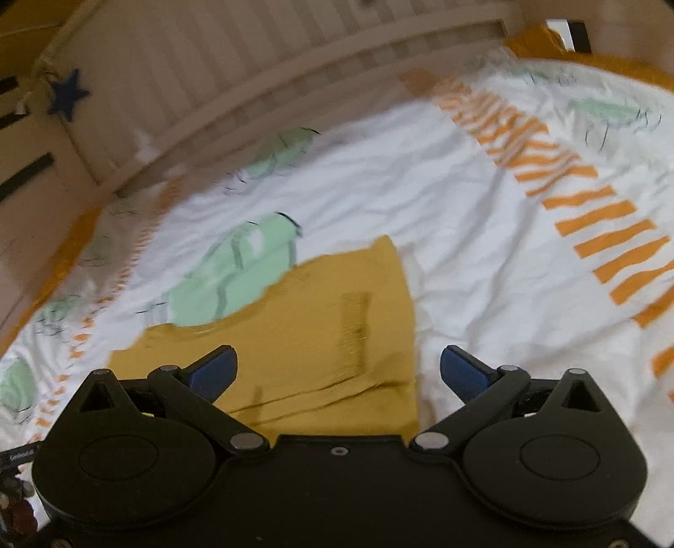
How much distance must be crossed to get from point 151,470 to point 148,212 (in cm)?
100.3

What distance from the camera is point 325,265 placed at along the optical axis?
29.5cm

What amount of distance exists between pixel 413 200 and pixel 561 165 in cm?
16.9

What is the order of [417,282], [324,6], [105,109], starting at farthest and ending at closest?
[105,109], [324,6], [417,282]

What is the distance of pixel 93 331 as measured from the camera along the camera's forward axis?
0.465 m

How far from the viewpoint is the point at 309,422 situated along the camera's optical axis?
181mm

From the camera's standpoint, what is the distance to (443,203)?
301mm

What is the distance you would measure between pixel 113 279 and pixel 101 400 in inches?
29.93

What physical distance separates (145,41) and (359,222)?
1.133m

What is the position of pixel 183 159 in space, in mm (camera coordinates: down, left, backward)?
(-437, 587, -1010)

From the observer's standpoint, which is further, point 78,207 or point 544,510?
point 78,207

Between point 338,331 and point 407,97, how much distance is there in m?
0.644

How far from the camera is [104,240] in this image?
76.7 cm

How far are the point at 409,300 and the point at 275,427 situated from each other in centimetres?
12.8

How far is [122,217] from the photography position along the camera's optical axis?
0.850 metres

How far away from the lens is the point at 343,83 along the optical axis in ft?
2.794

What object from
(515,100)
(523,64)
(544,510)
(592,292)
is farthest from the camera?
(523,64)

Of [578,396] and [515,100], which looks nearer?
[578,396]

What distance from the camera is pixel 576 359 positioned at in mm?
136

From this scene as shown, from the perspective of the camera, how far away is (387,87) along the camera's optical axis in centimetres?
73.6

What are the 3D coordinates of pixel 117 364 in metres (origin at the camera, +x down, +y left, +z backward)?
(0.120, 0.309, -0.342)

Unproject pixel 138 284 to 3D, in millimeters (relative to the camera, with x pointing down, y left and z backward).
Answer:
(13, 378, -501)

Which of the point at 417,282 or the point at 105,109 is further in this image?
the point at 105,109
